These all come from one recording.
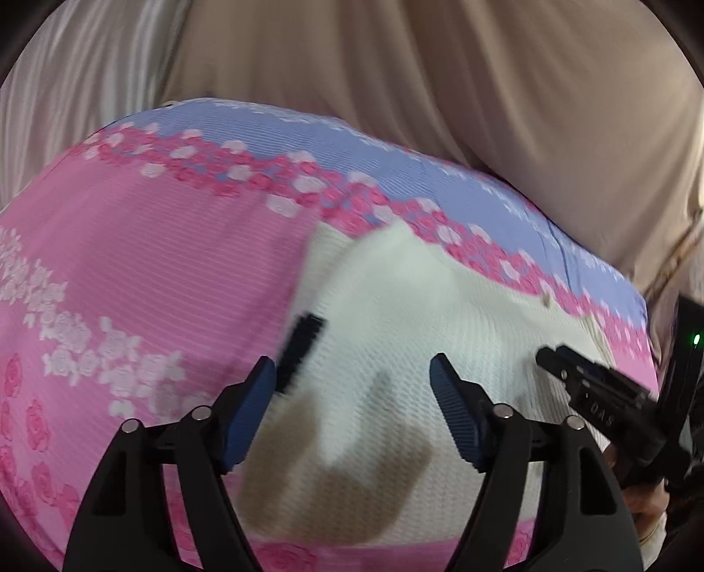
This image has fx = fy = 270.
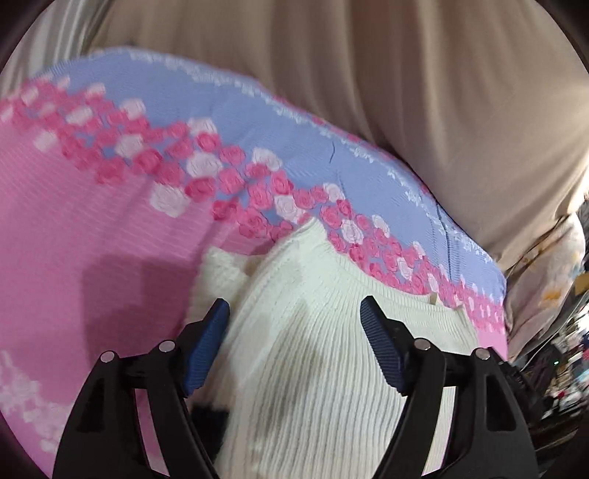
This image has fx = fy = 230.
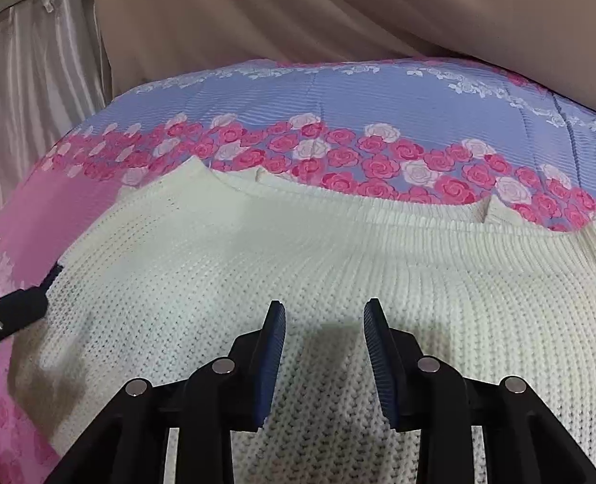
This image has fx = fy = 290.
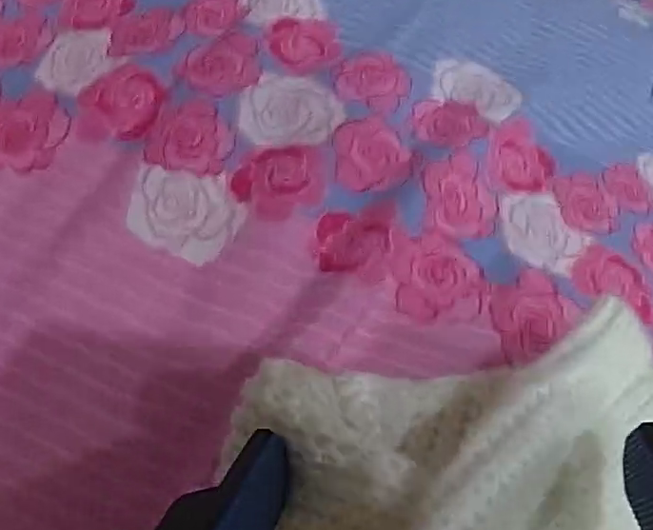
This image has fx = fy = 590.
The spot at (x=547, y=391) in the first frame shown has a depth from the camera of 17.5 cm.
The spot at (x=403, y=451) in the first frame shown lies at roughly 12.2 cm from the camera.
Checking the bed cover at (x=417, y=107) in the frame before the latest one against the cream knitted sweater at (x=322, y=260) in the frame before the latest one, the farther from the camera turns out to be the bed cover.
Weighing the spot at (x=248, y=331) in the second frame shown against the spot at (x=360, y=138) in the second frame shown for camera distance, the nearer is the spot at (x=248, y=331) in the second frame shown.
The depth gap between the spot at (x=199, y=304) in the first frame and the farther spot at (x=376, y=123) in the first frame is 34.7 cm.
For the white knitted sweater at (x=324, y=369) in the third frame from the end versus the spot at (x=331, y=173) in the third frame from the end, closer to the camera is the white knitted sweater at (x=324, y=369) in the third frame from the end.
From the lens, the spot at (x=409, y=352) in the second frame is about 7.0 cm away.
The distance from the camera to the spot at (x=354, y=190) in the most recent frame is 19.0 cm.
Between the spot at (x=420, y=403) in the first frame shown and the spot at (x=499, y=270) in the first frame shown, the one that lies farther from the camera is the spot at (x=499, y=270) in the first frame shown.
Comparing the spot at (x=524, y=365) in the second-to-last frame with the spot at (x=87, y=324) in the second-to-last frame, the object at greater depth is the spot at (x=87, y=324) in the second-to-last frame.
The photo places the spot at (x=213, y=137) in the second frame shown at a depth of 22.8 cm.
